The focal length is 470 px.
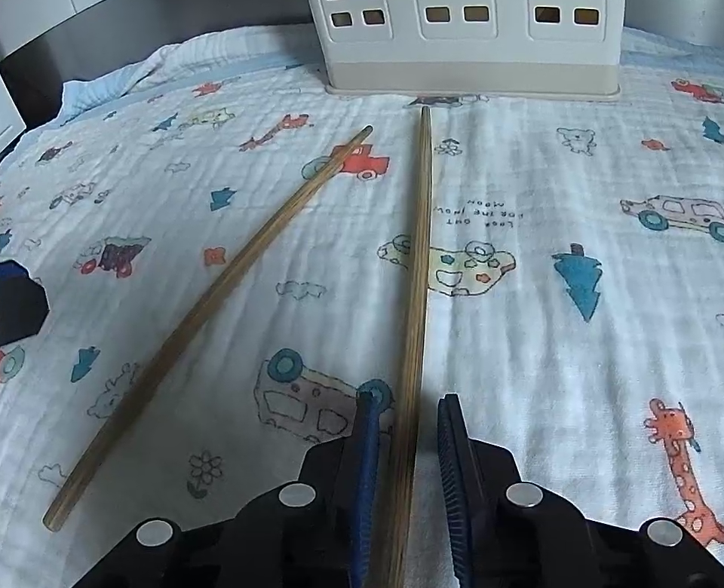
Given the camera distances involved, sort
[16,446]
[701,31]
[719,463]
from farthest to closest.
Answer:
[701,31]
[16,446]
[719,463]

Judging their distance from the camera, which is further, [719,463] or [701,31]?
[701,31]

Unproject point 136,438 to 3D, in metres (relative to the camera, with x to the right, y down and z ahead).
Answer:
(-0.081, 0.051, 0.145)

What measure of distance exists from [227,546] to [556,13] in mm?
268

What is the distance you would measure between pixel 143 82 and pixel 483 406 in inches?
18.61

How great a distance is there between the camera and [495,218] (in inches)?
7.01

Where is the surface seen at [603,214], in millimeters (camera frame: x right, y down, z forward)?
(97, -32, 168)

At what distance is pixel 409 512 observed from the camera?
0.364 feet

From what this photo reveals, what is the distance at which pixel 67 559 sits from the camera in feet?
0.381

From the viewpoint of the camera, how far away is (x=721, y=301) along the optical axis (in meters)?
0.129

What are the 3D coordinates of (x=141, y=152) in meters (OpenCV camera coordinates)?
(-0.162, -0.102, 0.301)

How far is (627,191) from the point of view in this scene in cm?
17.5

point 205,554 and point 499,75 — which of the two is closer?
point 205,554

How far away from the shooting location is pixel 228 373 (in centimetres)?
15.6

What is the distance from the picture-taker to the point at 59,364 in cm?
17.8

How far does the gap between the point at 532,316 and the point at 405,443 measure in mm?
59

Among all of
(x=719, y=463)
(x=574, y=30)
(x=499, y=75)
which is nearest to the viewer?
(x=719, y=463)

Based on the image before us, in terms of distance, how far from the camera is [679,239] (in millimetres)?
151

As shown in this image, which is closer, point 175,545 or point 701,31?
point 175,545

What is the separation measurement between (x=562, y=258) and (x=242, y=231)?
13.9 centimetres

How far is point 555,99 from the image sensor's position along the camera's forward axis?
0.775 ft

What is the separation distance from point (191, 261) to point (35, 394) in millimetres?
98

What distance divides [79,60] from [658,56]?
616mm
